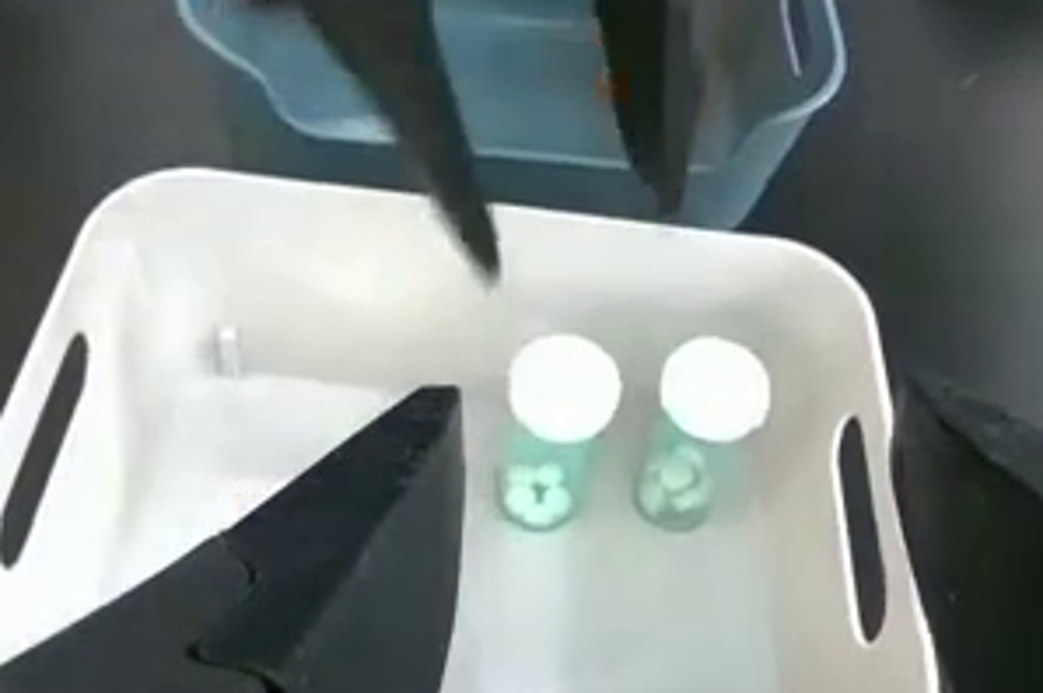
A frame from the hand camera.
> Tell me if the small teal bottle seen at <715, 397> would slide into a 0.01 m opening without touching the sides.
No.
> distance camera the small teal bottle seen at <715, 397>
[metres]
0.278 m.
